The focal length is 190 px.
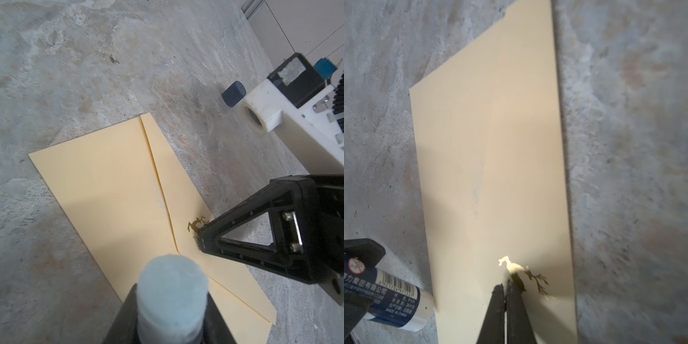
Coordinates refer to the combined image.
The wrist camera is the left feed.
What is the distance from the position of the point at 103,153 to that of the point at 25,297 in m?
0.094

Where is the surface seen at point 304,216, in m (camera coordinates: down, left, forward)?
(0.028, -0.088, 0.130)

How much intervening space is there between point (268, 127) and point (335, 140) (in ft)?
0.160

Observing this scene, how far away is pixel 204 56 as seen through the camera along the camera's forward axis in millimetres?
324

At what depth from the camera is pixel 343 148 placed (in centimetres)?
14.9

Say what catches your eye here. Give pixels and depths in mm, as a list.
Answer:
- small gold emblem [194, 226]: 171 mm

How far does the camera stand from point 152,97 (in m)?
0.209

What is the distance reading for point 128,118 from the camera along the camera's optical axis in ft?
0.582

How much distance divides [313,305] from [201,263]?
0.603ft

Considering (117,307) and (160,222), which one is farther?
(160,222)

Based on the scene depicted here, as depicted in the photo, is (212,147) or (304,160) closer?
(304,160)

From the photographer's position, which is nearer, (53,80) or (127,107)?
(53,80)

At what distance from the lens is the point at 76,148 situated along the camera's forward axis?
0.138 meters

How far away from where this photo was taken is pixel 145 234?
14.1 centimetres

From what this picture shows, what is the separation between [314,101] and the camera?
0.136 m

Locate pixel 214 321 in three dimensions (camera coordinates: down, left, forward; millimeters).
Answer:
(52, -16, 69)

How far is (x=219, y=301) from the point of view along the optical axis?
0.157 metres

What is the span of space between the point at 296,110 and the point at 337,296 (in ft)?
0.358
